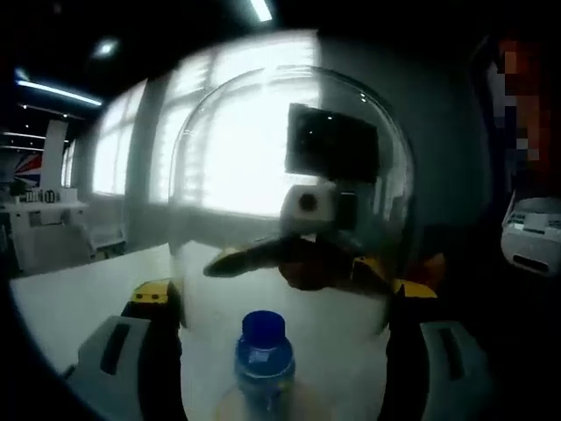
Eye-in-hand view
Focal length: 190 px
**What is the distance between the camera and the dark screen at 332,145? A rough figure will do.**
92 centimeters

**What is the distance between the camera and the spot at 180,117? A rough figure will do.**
160 centimeters

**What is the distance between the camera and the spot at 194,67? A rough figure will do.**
160 centimeters

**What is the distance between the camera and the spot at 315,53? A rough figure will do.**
127 centimeters

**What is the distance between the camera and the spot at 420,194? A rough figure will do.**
102 centimeters

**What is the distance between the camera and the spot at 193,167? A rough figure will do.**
143 centimeters

